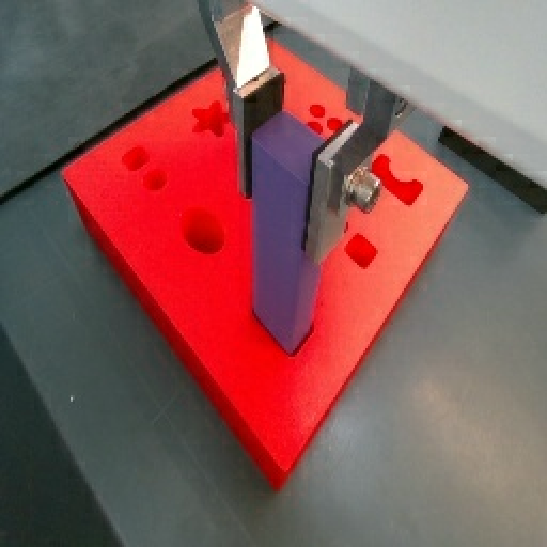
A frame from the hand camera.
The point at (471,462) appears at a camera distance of 8.7in.
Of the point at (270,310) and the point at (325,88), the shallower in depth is the point at (270,310).
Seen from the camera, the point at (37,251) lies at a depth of 11.0in.
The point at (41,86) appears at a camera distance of 12.3in.
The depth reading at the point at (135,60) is 14.2in.
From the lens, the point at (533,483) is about 8.6in away.
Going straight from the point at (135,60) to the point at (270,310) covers 11.6in.
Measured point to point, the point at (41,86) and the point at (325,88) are 10.6in apart.
